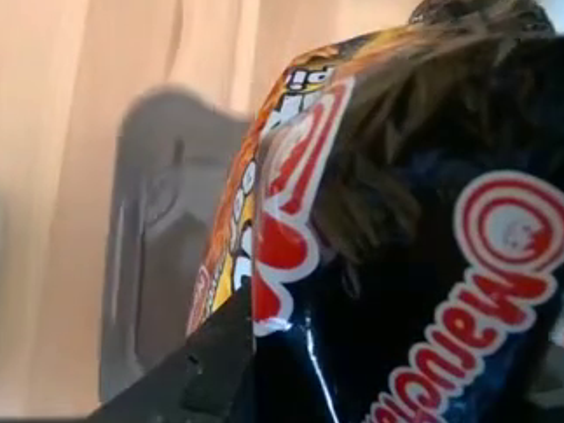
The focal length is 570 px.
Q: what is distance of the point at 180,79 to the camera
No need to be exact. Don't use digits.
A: thirty centimetres
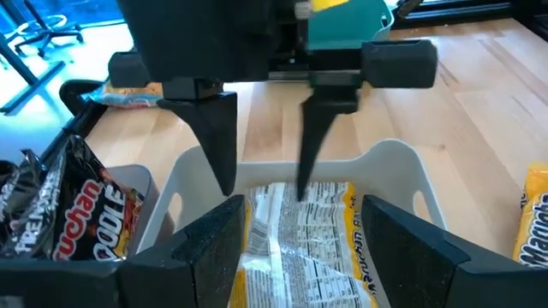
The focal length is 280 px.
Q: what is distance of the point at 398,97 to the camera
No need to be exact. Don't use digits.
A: thirty-eight centimetres
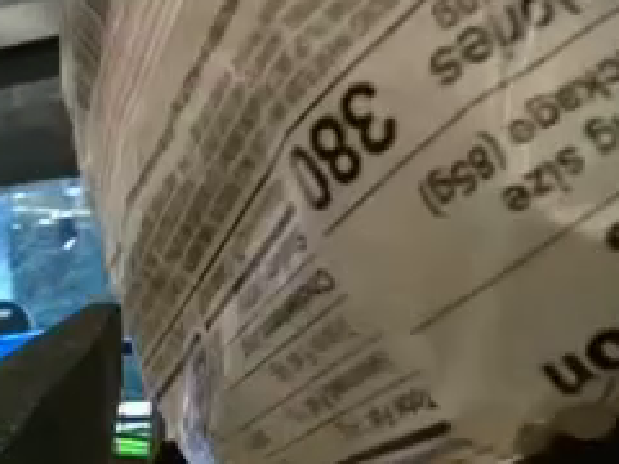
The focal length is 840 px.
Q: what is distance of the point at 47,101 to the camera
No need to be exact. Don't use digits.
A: three hundred eighty-seven centimetres
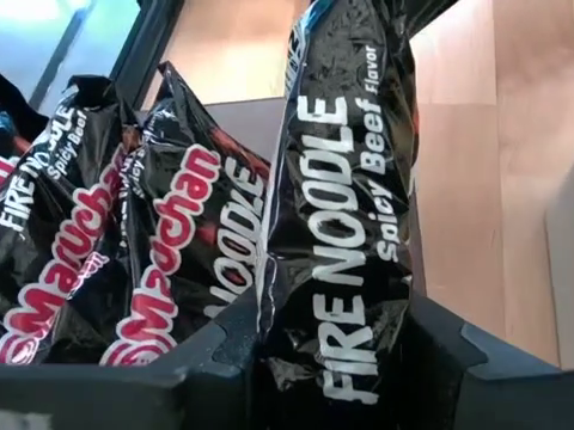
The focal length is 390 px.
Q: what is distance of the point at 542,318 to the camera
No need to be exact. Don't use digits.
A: seventeen centimetres
